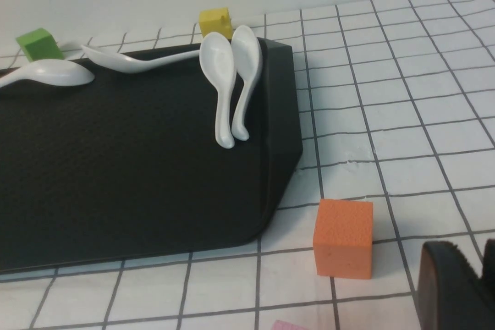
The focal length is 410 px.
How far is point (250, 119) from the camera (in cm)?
37.3
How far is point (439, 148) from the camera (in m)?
0.33
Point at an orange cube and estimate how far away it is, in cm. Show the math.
Location: (344, 239)
Opposite edges: (341, 277), (343, 199)
Apparent size = √((343 - 341)² + (277 - 199)²) = 78 px
Actual size ≈ 4.7 cm
Distance from the camera = focal length × actual size / apparent size = 410 × 4.7 / 78 = 24.7 cm
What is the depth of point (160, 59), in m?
0.45
